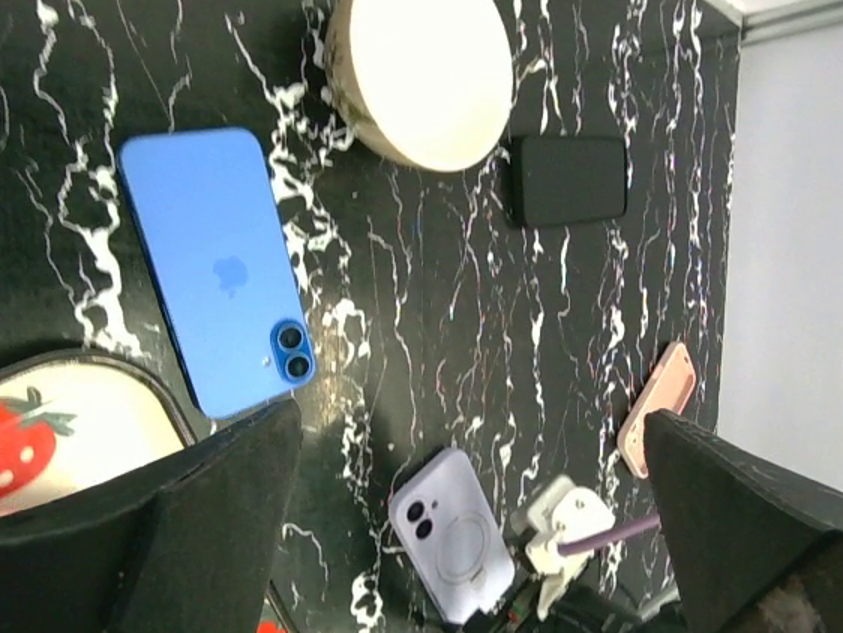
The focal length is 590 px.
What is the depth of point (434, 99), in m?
0.33
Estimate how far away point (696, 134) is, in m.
0.67
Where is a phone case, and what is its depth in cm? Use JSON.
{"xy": [461, 560], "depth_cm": 45.3}
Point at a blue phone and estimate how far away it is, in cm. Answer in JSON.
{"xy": [198, 185], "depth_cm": 29.4}
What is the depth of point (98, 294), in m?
0.28
